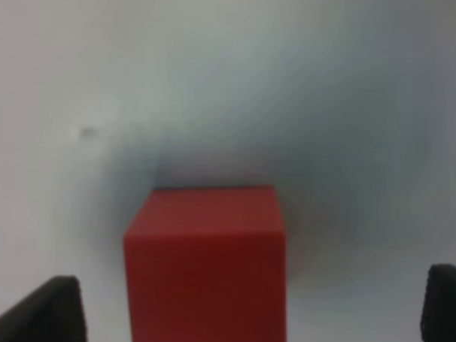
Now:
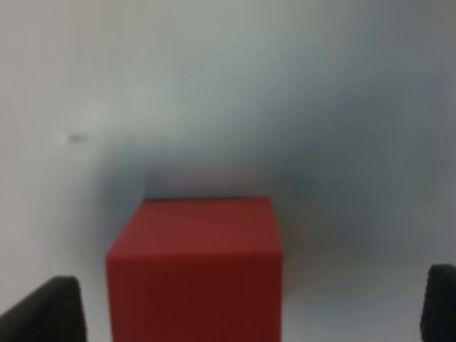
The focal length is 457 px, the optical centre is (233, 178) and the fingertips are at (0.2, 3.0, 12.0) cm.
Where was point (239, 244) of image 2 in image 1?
[245, 226]
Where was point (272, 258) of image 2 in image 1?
[275, 239]
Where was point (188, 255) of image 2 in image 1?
[198, 235]
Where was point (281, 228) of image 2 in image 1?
[283, 216]
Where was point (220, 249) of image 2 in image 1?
[228, 230]
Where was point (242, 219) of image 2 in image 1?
[247, 204]
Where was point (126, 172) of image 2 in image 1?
[135, 164]
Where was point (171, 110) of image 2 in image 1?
[177, 104]
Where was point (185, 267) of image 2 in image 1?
[196, 247]
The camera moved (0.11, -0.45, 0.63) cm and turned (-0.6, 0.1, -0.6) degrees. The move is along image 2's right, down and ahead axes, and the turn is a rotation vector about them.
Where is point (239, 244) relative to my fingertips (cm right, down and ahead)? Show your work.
Match in image 1: (245, 226)
Lens distortion: small
Without the rotation = (245, 226) rotated by (0.6, -0.1, 0.6) degrees = (244, 221)
Parallax in y = 221 − 244 = -23 px
Pixels from centre = 221 − 178 = 43 px
Depth = (focal length × move down − pixels from centre × move ahead) / parallax = (457 × (-0.45) − 43 × 0.63) / (-23) = (-205.65 − 27.09) / (-23) = -232.74 / (-23) = 10.1 cm
Right of the camera = (x − centre x) × depth / focal length = (239 − 233) × 10.1 / 457 = 0.1 cm
Down from the camera = (y − centre y) × depth / focal length = (244 − 178) × 10.1 / 457 = 1.5 cm
From the fingertips = (right, down, depth) − fingertips = (0.1, 1.5, 10.1) − (0.2, 3.0, 12.0) = (-0.1, -1.5, -1.9) cm
Is that point where the fingertips would close? no
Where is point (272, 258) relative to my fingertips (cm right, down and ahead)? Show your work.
Match in image 1: (275, 239)
Lens distortion: small
Without the rotation = (275, 239) rotated by (0.6, -0.1, 0.6) degrees = (274, 235)
Parallax in y = 235 − 258 = -23 px
Pixels from centre = 235 − 178 = 57 px
Depth = (focal length × move down − pixels from centre × move ahead) / parallax = (457 × (-0.45) − 57 × 0.63) / (-23) = (-205.65 − 35.91) / (-23) = -241.56 / (-23) = 10.5 cm
Right of the camera = (x − centre x) × depth / focal length = (272 − 233) × 10.5 / 457 = 0.9 cm
Down from the camera = (y − centre y) × depth / focal length = (258 − 178) × 10.5 / 457 = 1.8 cm
From the fingertips = (right, down, depth) − fingertips = (0.9, 1.8, 10.5) − (0.2, 3.0, 12.0) = (0.7, -1.2, -1.5) cm
Is that point where the fingertips would close? maybe
